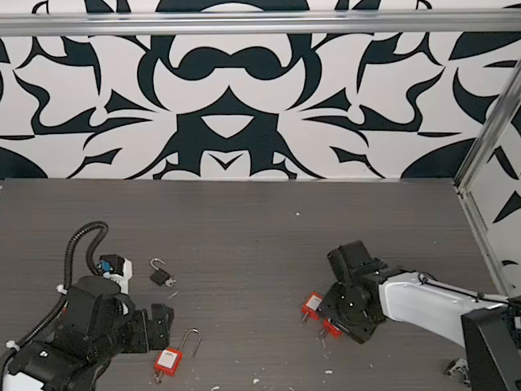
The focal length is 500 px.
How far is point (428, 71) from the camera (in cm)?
107.5
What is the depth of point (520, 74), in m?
1.04
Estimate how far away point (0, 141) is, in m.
1.20
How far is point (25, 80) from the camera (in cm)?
108.0
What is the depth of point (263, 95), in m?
1.11
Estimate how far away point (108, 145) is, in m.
1.20
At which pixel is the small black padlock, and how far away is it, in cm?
(160, 276), 106.6 cm
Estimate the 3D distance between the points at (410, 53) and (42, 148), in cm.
85.2
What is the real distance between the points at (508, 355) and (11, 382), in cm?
52.1
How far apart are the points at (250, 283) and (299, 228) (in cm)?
19.8
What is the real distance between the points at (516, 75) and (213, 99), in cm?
63.3
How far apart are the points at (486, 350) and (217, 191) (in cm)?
83.2
